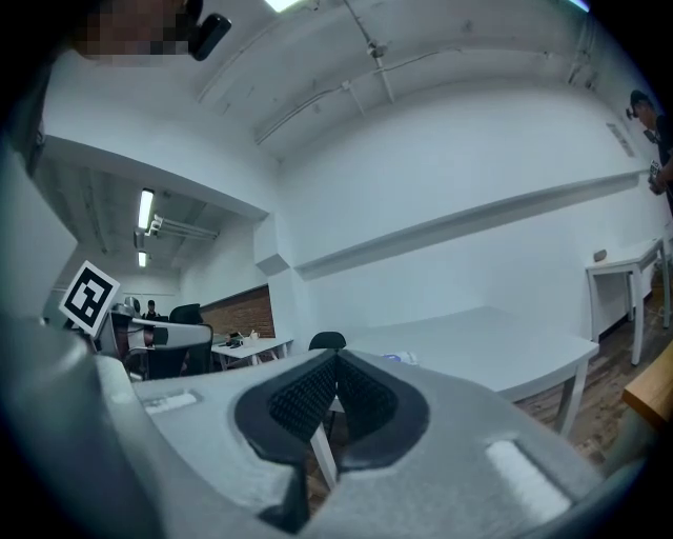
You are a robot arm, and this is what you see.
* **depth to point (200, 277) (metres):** 3.01
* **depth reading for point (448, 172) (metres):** 0.98
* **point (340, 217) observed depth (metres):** 1.38
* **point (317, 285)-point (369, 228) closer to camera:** point (369, 228)
